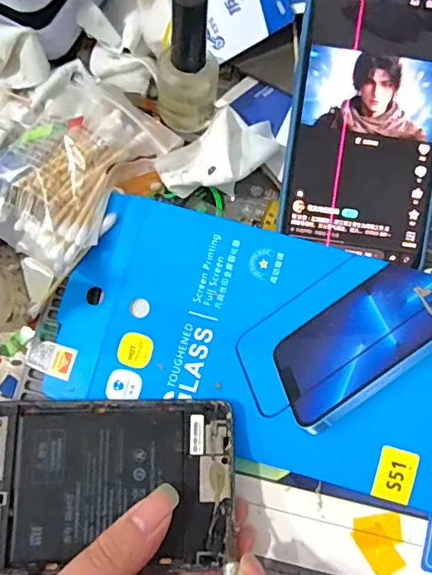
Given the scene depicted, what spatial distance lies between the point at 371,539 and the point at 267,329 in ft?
0.38

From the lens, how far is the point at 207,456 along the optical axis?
23.6cm

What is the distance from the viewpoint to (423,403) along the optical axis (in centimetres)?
24.3

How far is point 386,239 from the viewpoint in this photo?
26.9 cm

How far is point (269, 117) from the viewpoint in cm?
28.9

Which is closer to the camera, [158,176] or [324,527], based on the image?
[324,527]

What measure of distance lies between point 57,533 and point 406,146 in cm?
25.5

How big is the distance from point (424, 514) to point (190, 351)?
140 millimetres

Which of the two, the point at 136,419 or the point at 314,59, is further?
the point at 314,59

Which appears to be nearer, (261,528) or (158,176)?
(261,528)

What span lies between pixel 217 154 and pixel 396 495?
0.19 metres

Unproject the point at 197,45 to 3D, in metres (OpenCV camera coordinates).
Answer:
(-0.009, -0.120, 0.259)

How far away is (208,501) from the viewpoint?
0.23m

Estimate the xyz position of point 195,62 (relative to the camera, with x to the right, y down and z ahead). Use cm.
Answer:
(-1.0, -11.5, 26.6)

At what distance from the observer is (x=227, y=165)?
0.26m

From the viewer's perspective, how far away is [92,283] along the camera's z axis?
269 millimetres

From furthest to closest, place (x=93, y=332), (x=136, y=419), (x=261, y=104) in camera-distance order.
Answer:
(x=261, y=104), (x=93, y=332), (x=136, y=419)

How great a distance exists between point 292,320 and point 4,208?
157 mm

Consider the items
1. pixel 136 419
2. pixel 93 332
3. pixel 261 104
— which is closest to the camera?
pixel 136 419

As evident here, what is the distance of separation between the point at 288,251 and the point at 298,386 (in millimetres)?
70

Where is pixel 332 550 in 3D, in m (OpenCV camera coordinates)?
(0.057, 0.129, 0.239)

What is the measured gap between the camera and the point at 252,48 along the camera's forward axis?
290 millimetres

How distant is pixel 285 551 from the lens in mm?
242
